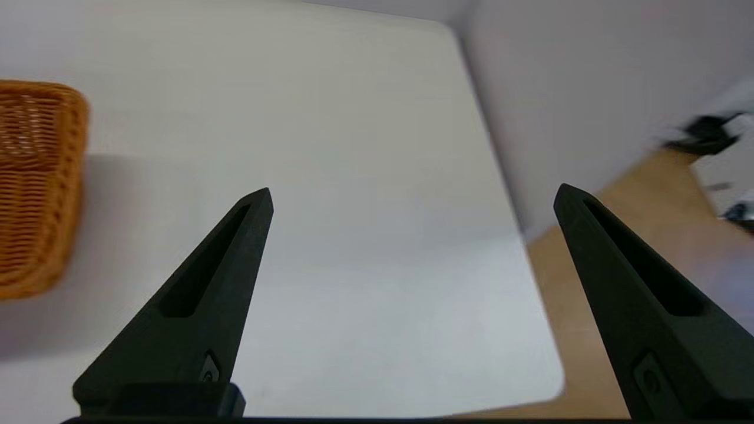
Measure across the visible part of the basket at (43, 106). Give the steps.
Actual span ≈ 17.2 cm
Edges: (43, 82), (43, 290)
Apparent span = 290 − 82 = 208 px
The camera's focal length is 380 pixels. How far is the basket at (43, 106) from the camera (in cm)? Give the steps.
Depth = focal length × actual span / apparent span = 380 × 17.2 / 208 = 31.4 cm
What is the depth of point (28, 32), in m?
0.448
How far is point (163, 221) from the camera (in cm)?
36.8
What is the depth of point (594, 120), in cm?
36.8
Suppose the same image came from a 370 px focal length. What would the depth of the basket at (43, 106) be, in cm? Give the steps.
Depth = focal length × actual span / apparent span = 370 × 17.2 / 208 = 30.6 cm
